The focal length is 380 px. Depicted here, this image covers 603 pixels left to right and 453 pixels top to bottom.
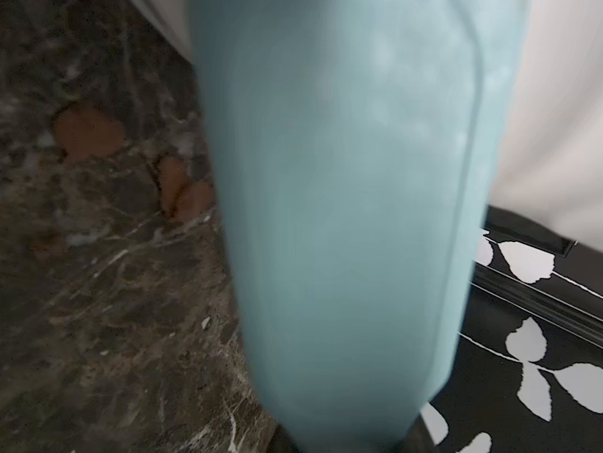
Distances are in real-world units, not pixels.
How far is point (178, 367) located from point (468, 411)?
20.64 inches

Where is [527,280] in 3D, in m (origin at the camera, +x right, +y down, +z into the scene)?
(0.436, 0.097, 0.689)

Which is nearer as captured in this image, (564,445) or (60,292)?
(60,292)

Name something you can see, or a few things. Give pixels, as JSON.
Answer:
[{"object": "brush", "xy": [355, 151]}]

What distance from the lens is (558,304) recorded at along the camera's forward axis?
667mm

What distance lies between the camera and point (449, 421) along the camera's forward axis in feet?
1.901

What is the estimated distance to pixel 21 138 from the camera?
121mm

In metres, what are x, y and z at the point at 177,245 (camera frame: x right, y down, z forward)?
(-0.058, 0.008, 0.192)

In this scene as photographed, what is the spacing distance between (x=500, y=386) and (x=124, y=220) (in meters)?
0.648

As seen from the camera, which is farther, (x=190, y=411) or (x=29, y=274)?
(x=190, y=411)

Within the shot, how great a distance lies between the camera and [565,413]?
0.570 m

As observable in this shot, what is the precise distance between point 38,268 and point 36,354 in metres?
0.034

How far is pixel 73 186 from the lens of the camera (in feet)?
0.455

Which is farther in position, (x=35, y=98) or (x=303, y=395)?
(x=35, y=98)

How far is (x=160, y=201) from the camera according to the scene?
17.1 centimetres

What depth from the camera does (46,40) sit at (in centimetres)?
11.4

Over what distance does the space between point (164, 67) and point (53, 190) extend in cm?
5.5

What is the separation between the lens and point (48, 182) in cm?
13.2
